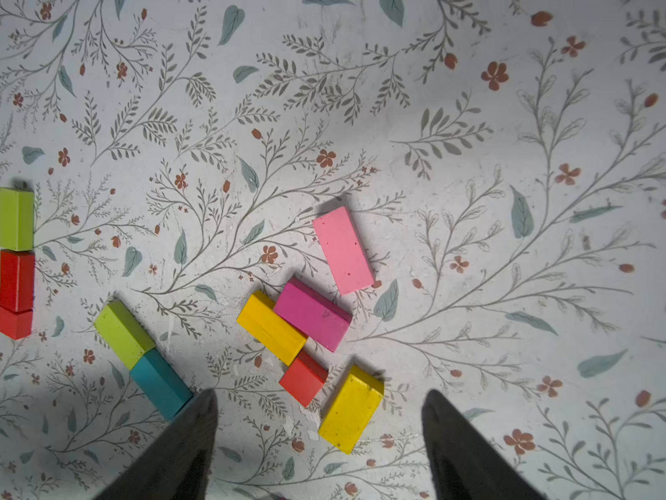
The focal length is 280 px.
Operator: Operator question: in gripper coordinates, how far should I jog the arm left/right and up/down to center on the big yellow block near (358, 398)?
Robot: 2.7 centimeters right; 11.5 centimeters down.
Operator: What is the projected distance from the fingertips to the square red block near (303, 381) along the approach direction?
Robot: About 9.9 centimeters.
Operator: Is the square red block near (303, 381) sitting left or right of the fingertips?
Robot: Left.
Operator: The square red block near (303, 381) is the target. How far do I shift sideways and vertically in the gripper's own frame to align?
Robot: 1.8 centimeters left; 11.2 centimeters down.
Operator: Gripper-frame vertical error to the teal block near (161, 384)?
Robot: 14.4 centimeters down.
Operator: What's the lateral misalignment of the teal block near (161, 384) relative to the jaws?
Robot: 15.6 centimeters left.
